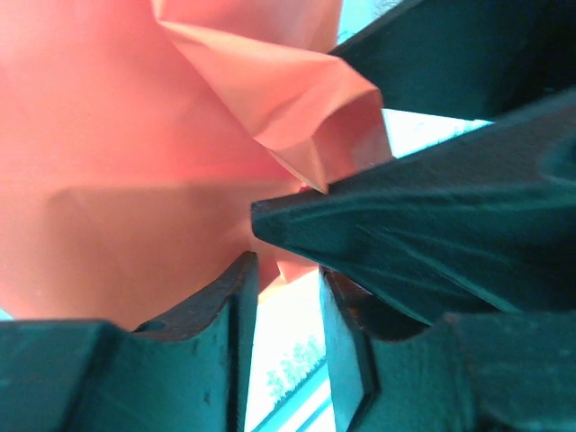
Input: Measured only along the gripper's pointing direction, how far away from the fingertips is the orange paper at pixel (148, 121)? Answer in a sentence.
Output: For the fingertips to be even with the orange paper at pixel (148, 121), the arm must advance 2 centimetres.
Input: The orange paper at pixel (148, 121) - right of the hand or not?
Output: nope
